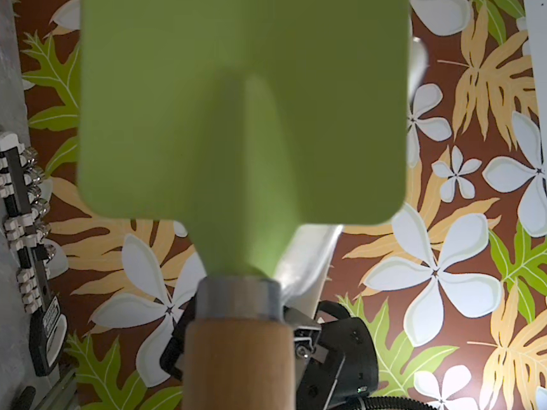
depth check: pixel (66, 258) beyond pixel (354, 362)?
Answer:
Yes.
Please report the distance between the lens and pixel (536, 394). (Unit: centimetres) A rough figure will do. Write numbers in words.
Answer:
Eighty-nine centimetres.
How much is the distance from pixel (3, 131) to pixel (536, 394) in centimetres? A rough figure will do. Write numbers in words.
Answer:
One hundred five centimetres.
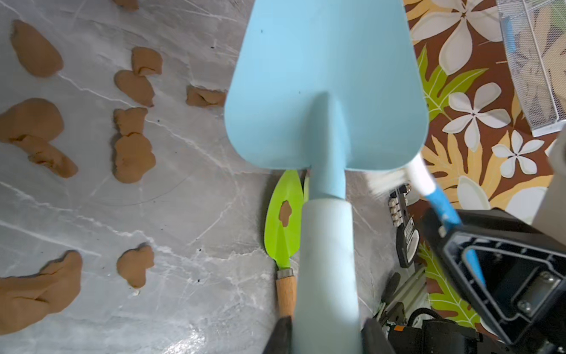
depth check: the brush at (427, 184) beyond the light blue trowel at (326, 54)?
Answer:
Yes.
Please report the distance between the lens and pixel (410, 251). (Unit: centimetres) A rough figure will do. Write numbers in words.
Answer:
Sixty-three centimetres.
How much is the distance from the light blue trowel at (326, 54) to the brush at (427, 184) in centimetres? A rough figure will do. Write numbers in words.
Answer:
Eight centimetres.
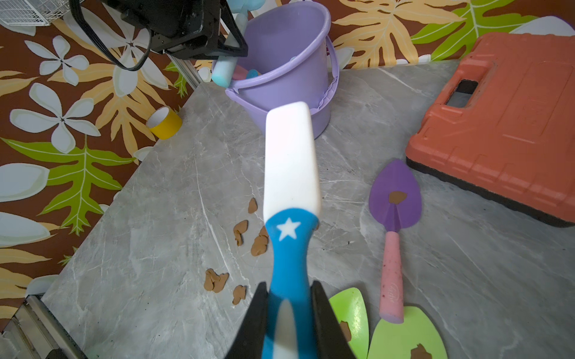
depth check: pixel (59, 263) beyond the purple trowel at (396, 192)?
Answer:
Yes.
Please report the distance between the lens and the brush at (291, 162). (Unit: centimetres) A rough figure will do. Write numbers in words.
Answer:
Thirteen centimetres.
How much is the distance from pixel (460, 337) to the purple trowel at (396, 192) in centimetres? A rough figure will do. Write numbers in words.
Answer:
Seventeen centimetres.
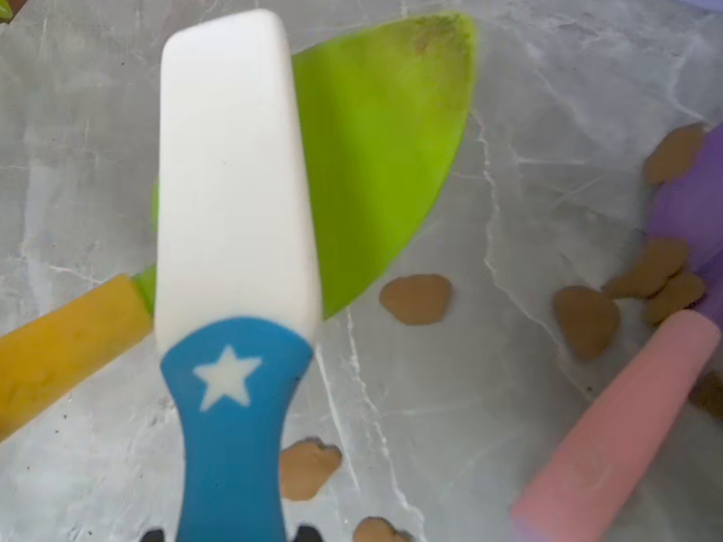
depth check: pixel (553, 270) beyond the blue star handle at (236, 460)?
Answer:
Yes.
Please report the distance between the lens and pixel (235, 480). (Unit: centimetres) A rough figure will do. Write numbers in words.
Answer:
Nine centimetres.
How much is the distance from the blue star handle at (236, 460) to pixel (553, 270) in centimetres? A rough figure will do. Write numbers in words.
Answer:
Twenty-two centimetres.
